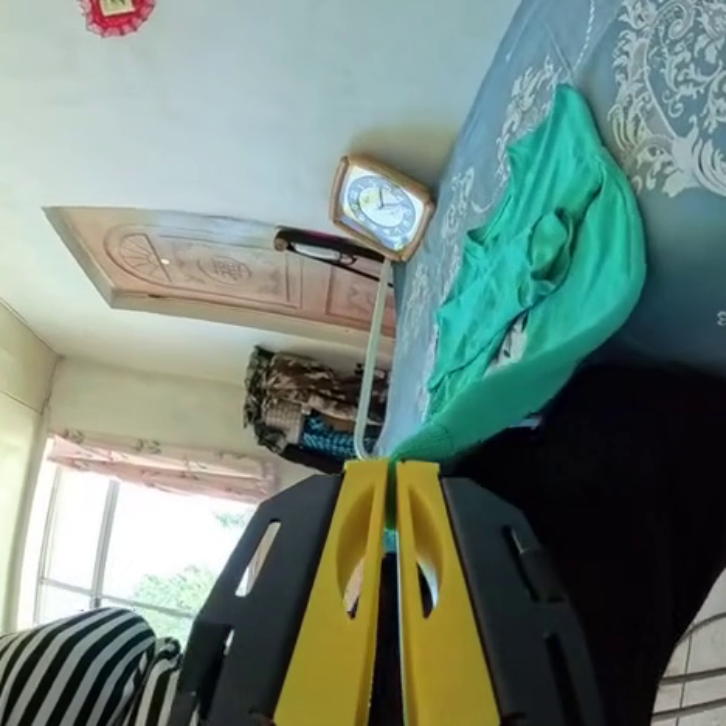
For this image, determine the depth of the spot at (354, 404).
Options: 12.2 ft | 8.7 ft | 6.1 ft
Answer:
8.7 ft
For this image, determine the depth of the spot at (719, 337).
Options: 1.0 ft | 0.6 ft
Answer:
1.0 ft
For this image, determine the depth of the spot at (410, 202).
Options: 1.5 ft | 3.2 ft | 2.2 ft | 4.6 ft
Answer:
4.6 ft
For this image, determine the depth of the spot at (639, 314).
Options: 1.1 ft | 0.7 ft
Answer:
1.1 ft
